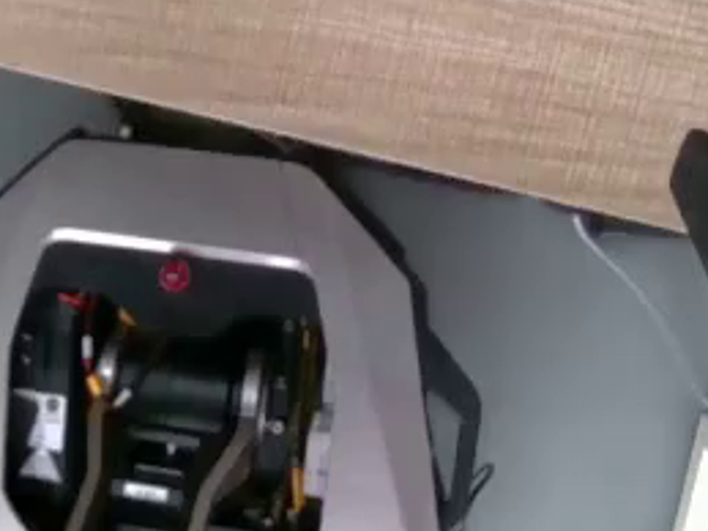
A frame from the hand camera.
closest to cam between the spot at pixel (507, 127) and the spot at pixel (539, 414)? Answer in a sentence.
The spot at pixel (507, 127) is nearer.
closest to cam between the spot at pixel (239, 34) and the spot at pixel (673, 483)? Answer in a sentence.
The spot at pixel (239, 34) is nearer.
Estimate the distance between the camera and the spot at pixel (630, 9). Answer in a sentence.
I'd estimate 28.9 cm.
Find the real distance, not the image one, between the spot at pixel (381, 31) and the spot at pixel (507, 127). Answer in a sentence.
It comes to 5.2 cm.
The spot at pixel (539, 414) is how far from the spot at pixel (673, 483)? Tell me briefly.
Best guess: 16.0 cm.
